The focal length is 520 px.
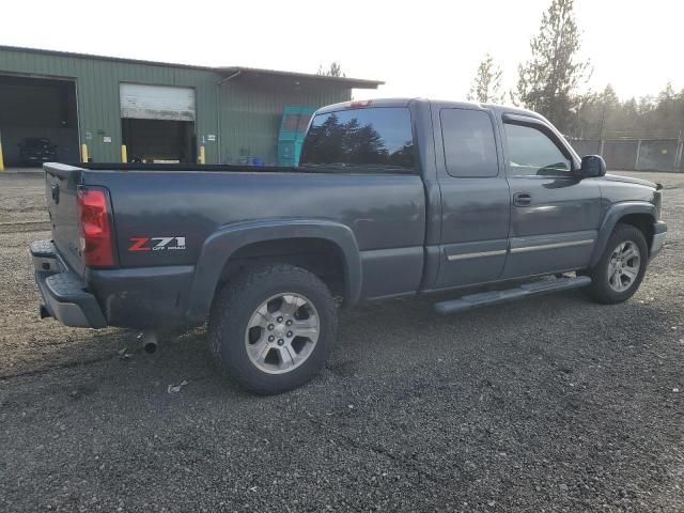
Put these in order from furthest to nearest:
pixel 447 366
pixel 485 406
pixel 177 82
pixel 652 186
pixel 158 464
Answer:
1. pixel 177 82
2. pixel 652 186
3. pixel 447 366
4. pixel 485 406
5. pixel 158 464

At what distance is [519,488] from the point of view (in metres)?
2.50

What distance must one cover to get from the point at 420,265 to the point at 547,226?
1.48 m

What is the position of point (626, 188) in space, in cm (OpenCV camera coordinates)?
(287, -68, 527)

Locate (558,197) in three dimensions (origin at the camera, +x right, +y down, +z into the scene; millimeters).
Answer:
(1936, -531, 4684)

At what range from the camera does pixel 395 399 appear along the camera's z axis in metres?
3.37

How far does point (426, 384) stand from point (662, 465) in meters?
1.41

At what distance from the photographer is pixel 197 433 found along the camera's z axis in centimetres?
294

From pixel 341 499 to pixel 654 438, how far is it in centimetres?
186

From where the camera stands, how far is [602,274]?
5.28 metres

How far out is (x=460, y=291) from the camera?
17.3 ft

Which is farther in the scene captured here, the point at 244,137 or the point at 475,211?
the point at 244,137

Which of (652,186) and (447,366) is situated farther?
(652,186)

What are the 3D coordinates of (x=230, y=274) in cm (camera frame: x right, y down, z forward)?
(-73, 11, 341)

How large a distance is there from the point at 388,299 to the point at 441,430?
44.8 inches

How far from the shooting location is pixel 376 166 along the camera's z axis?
167 inches

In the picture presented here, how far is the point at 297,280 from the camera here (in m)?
3.35

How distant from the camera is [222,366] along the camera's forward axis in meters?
3.22

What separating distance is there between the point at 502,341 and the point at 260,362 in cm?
217

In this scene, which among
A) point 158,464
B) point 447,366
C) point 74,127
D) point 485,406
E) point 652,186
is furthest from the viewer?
point 74,127

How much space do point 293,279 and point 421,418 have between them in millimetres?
1156

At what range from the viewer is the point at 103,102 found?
2112cm

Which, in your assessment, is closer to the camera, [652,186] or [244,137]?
[652,186]
